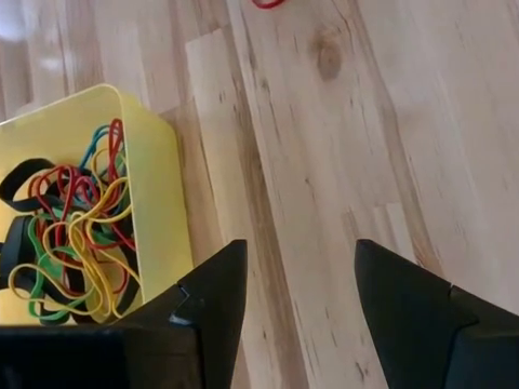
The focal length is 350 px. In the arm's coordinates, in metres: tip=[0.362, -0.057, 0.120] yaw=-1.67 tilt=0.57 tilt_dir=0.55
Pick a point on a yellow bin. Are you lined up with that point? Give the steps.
Yellow bin: pixel (160, 162)
Going straight down, the gripper lands at: (364, 243)
Gap right in the image ≈ -0.138 m
Gap up in the image ≈ 0.058 m
Image right, in the arm's axes = (cos(yaw), sin(yaw)) = (cos(-1.67), sin(-1.67)) = (-0.099, -0.995)
Image up, in the arm's axes = (-sin(yaw), cos(yaw)) = (0.995, -0.099)
Move = gap right × image right + gap up × image up = -0.138 × (-0.099, -0.995) + 0.058 × (0.995, -0.099) = (0.071, 0.132) m
Target = tip + move = (0.362, -0.057) + (0.071, 0.132) = (0.433, 0.075) m
Length of the move = √(0.071² + 0.132²) = 0.150 m
Lined up (within 0.02 m)? 0.150 ≥ 0.02, so no
